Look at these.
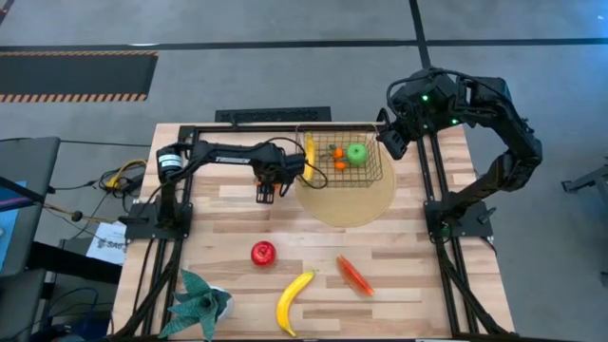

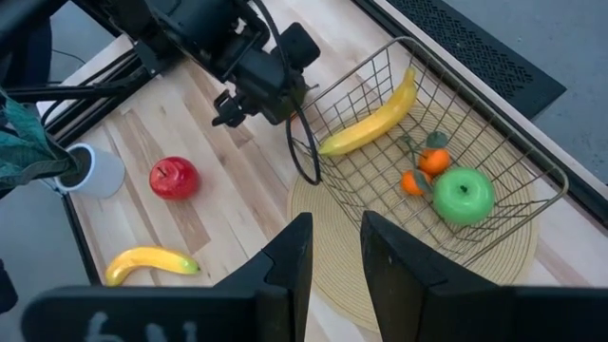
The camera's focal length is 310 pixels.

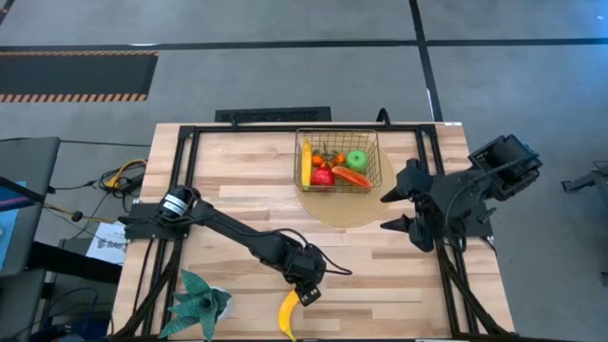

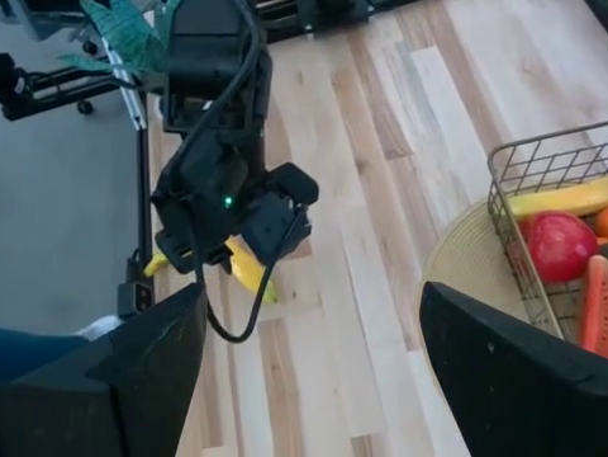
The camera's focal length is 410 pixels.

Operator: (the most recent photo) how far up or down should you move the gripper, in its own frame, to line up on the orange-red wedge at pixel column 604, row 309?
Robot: A correction of 15.5 cm down.
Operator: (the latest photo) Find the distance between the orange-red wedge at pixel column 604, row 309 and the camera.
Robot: Its depth is about 39.6 cm.
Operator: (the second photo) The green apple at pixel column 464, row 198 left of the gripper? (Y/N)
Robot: N
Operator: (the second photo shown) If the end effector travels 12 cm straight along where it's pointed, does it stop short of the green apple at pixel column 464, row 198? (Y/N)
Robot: Y
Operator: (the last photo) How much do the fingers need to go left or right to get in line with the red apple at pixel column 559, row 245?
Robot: Probably 29.7 cm right.
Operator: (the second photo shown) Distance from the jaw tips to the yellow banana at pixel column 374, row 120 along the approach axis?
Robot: 39.7 cm forward.
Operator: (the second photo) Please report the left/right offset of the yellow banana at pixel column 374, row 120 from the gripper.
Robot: Roughly 10.2 cm right for the yellow banana at pixel column 374, row 120.
